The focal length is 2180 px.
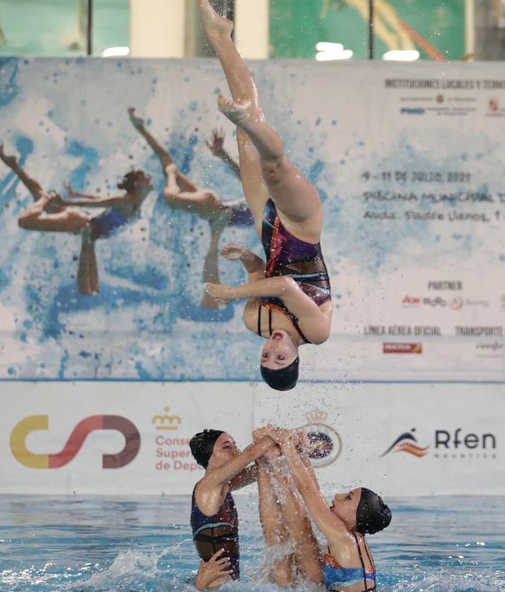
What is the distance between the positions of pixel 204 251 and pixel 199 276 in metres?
0.22

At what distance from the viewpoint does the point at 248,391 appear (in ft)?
60.0

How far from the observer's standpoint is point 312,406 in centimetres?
1835

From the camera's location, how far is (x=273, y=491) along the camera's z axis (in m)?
10.8

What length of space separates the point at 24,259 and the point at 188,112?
1895 millimetres

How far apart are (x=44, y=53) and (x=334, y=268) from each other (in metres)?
3.22

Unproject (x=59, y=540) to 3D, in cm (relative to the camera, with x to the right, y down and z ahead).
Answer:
(-123, 156, 1390)

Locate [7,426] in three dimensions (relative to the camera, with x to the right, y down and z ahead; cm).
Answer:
(-204, 109, 1811)

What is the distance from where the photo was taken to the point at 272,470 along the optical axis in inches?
420

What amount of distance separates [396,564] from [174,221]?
21.8 ft

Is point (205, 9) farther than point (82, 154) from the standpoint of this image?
No

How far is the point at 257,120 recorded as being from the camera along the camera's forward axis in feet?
33.8

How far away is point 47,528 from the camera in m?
14.8

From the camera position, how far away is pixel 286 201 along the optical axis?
36.2 ft

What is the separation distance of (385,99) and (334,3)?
1041mm

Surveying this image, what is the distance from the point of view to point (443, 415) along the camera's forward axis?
18318 mm

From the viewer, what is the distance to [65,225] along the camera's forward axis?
1875 cm

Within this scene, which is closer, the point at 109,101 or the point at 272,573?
the point at 272,573

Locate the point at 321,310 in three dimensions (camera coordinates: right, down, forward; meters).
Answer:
(0.35, 0.07, 11.21)

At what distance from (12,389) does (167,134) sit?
2.57 metres
